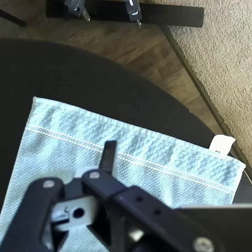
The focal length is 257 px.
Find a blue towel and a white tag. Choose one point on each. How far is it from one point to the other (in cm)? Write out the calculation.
Blue towel: pixel (56, 150), depth ~ 47.2 cm
White tag: pixel (221, 144), depth ~ 46.5 cm
Gap in the image plane ~ 30.2 cm
Depth gap = 47.2 - 46.5 = 0.7 cm
Straight-line distance = sqrt(gap in the image plane**2 + depth gap**2) = sqrt(30.2**2 + 0.7**2) = 30.2 cm
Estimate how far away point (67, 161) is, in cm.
47.3
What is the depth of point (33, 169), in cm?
47.9
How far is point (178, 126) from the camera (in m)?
0.461
